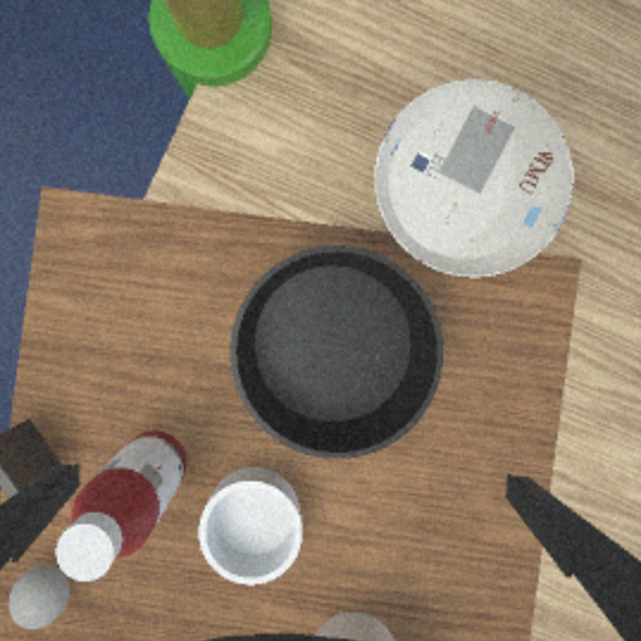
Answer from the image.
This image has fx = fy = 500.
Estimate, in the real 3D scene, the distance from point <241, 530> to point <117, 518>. 13 centimeters
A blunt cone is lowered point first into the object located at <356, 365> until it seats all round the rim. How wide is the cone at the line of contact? 14 centimeters
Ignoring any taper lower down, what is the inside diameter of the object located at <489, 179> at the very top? 14 centimeters
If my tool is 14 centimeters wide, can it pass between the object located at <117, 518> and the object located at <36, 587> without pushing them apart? Nope
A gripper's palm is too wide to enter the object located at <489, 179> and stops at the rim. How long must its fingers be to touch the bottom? 2 centimeters
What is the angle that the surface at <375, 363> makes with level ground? 0 degrees
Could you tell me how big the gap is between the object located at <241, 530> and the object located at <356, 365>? 4 centimeters
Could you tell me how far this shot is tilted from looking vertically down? 6 degrees
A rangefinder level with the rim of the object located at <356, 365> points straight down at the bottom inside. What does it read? 4 centimeters
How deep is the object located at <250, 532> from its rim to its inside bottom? 3 centimeters
